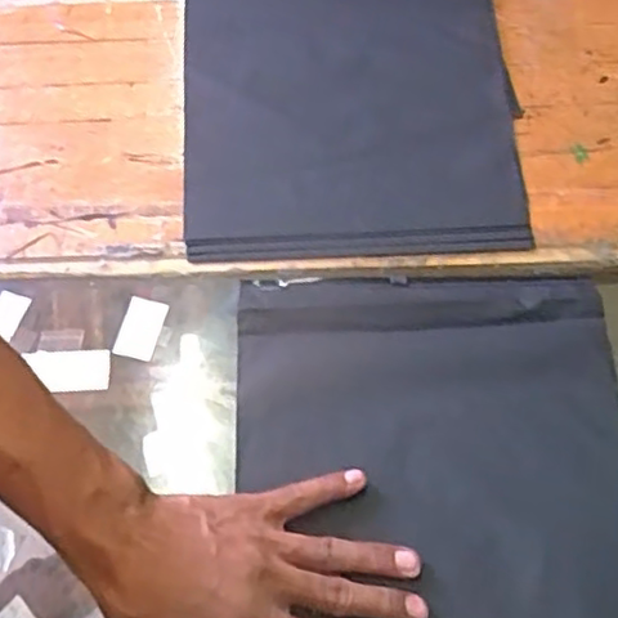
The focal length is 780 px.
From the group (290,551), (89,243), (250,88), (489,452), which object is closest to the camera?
(290,551)

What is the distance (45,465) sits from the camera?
41.6cm

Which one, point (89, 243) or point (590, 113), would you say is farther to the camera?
point (590, 113)

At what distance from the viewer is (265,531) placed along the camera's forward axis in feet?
1.496

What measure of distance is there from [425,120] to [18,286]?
0.321 m

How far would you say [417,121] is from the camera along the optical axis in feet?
1.926

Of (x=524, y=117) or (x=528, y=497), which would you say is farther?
(x=524, y=117)

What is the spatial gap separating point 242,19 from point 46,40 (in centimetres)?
16.2

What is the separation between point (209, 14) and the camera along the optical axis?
627mm

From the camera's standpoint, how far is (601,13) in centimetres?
65.6

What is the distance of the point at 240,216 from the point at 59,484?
0.755 feet

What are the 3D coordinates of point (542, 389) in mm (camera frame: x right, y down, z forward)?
(149, 49, 516)

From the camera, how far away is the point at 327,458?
49.9 centimetres

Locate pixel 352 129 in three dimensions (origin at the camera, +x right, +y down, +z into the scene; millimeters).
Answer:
(33, -138, 590)

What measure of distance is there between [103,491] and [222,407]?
0.344ft

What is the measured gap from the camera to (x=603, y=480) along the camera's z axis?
0.490 metres

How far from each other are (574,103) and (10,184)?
44.2 centimetres

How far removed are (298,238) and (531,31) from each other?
28.0cm

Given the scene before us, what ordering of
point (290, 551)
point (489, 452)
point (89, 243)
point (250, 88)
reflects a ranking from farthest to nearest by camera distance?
point (250, 88) → point (89, 243) → point (489, 452) → point (290, 551)

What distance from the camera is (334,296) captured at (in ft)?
1.781

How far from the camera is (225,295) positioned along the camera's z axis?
0.543 metres

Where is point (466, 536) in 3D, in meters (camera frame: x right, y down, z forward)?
(0.094, 0.133, 0.491)

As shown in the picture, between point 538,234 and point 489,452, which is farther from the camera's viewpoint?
point 538,234
